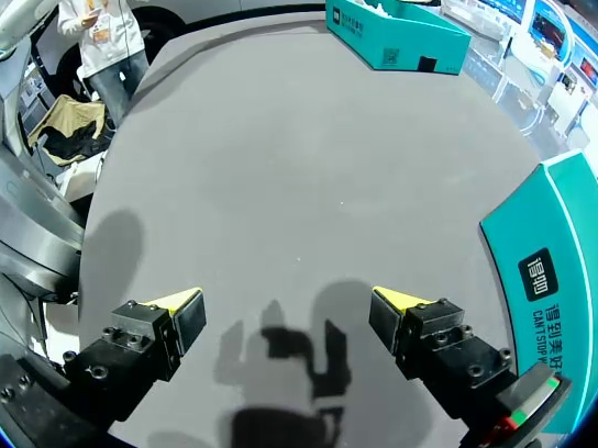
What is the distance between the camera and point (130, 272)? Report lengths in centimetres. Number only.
24.9
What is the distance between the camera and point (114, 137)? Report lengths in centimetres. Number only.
37.5
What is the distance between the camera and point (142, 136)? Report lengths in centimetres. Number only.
36.4
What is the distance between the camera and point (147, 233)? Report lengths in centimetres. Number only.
27.4
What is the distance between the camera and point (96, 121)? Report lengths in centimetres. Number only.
112.8
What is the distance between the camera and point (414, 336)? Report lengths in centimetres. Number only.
7.0
